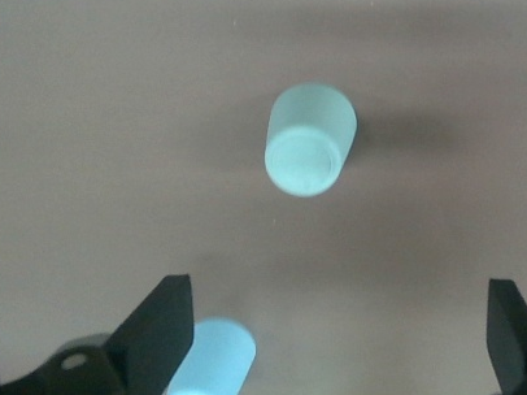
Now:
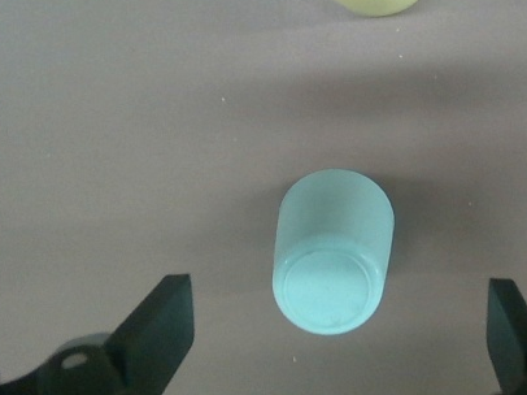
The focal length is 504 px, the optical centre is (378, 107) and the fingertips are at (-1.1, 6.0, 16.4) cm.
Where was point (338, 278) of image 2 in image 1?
[311, 157]
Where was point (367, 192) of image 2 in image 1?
[339, 101]
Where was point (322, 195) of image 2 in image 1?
[305, 100]
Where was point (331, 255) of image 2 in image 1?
[308, 142]
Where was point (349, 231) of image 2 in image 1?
[323, 126]
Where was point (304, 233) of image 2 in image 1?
[290, 124]
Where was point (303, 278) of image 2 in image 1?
[286, 155]
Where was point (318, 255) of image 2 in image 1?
[298, 140]
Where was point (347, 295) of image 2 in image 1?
[316, 169]
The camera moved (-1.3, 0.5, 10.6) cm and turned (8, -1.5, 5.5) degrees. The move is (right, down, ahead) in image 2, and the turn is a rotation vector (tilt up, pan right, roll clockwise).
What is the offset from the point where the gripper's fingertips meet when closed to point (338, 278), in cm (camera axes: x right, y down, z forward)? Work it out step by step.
In image 1: (311, 157)
Lens distortion: small
Without the rotation = (311, 157) rotated by (-8, 1.5, -5.5) degrees = (332, 235)
Shift in y = 235 − 278 = -43 px
Pixels from centre = 235 − 107 = 128 px
Depth = (focal length × move down − pixels from centre × move ahead) / shift = (504 × 0.5 − 128 × 10.6) / (-43) = (252 − 1356.8) / (-43) = -1104.8 / (-43) = 25.7 cm
Right of the camera = (x − centre x) × depth / focal length = (338 − 378) × 25.7 / 504 = -2.0 cm
Down from the camera = (y − centre y) × depth / focal length = (278 − 107) × 25.7 / 504 = 8.7 cm
From the fingertips = (right, down, depth) − fingertips = (-2.0, 8.7, 25.7) − (-1.1, 6.0, 16.4) = (-0.9, 2.7, 9.3) cm
Between the fingers? no
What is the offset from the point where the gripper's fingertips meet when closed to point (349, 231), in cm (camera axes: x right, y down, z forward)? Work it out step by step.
In image 1: (323, 126)
Lens distortion: small
Without the rotation = (323, 126) rotated by (-8, 1.5, -5.5) degrees = (341, 202)
Shift in y = 202 − 231 = -29 px
Pixels from centre = 202 − 107 = 95 px
Depth = (focal length × move down − pixels from centre × move ahead) / shift = (504 × 0.5 − 95 × 10.6) / (-29) = (252 − 1007) / (-29) = -755 / (-29) = 26.0 cm
Right of the camera = (x − centre x) × depth / focal length = (349 − 378) × 26.0 / 504 = -1.5 cm
Down from the camera = (y − centre y) × depth / focal length = (231 − 107) × 26.0 / 504 = 6.4 cm
From the fingertips = (right, down, depth) − fingertips = (-1.5, 6.4, 26.0) − (-1.1, 6.0, 16.4) = (-0.4, 0.4, 9.6) cm
Between the fingers? no
